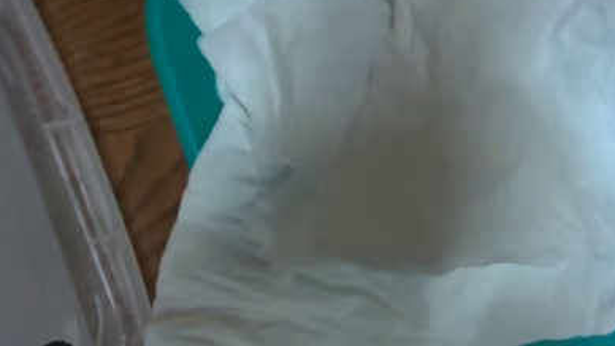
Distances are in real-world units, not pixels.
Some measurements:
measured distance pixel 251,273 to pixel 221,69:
2.6 in
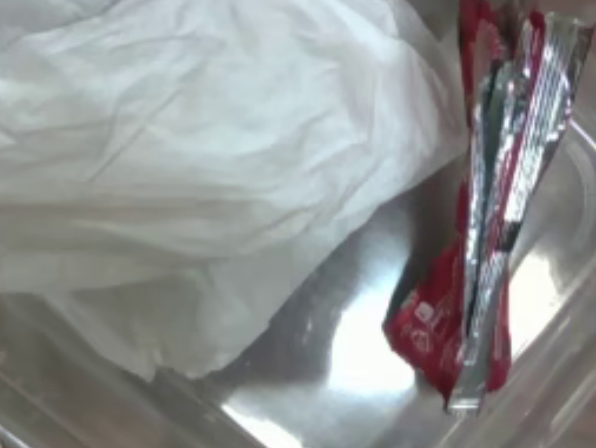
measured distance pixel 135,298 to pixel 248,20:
3.5 in
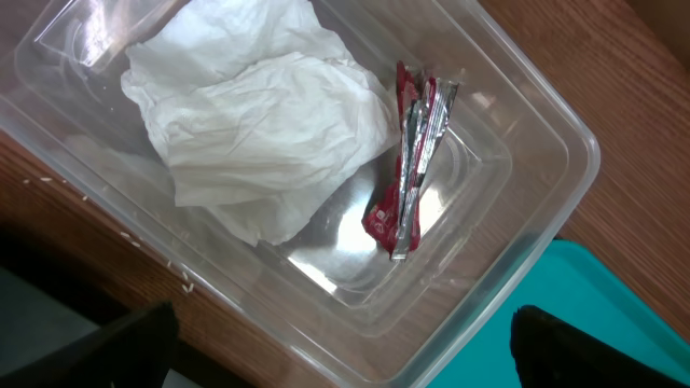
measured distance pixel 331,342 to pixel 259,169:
5.9 in
